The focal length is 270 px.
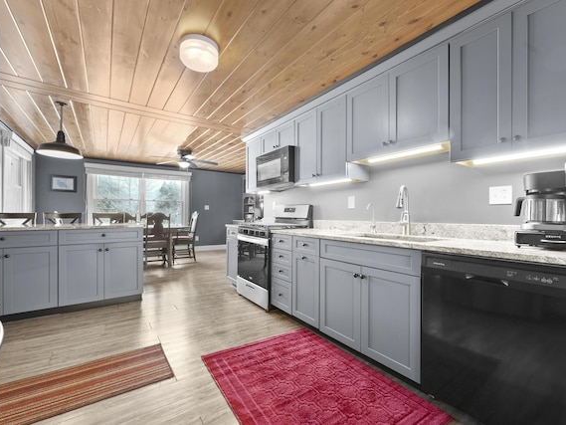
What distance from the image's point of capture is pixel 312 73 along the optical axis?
2.51 meters

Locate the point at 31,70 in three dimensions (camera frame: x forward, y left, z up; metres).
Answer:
(2.38, 2.23, 1.26)

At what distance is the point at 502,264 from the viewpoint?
127cm

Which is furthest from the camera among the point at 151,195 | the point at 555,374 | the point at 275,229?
the point at 151,195

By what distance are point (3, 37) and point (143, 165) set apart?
17.0 feet

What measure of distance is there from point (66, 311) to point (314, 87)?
3.54 metres

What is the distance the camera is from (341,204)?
9.98 ft

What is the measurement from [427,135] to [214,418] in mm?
2214

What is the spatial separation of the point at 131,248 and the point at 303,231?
2.12 m

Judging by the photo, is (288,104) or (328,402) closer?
(328,402)

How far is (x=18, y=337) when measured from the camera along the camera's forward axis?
2.29m

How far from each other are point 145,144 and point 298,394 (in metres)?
4.86

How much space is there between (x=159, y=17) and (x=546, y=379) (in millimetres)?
2811

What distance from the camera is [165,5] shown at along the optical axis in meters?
1.67

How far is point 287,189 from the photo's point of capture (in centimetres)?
389

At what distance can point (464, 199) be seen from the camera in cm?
202

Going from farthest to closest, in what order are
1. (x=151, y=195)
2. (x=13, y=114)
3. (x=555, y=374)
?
1. (x=151, y=195)
2. (x=13, y=114)
3. (x=555, y=374)

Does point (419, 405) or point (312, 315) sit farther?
point (312, 315)

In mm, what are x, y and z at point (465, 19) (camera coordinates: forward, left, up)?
(1750, -1165, 1235)

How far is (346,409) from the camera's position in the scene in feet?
4.92

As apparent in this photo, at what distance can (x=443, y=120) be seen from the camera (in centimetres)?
187

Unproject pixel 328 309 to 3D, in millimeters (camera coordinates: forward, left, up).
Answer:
(2230, -375, -791)

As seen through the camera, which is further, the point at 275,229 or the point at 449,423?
the point at 275,229
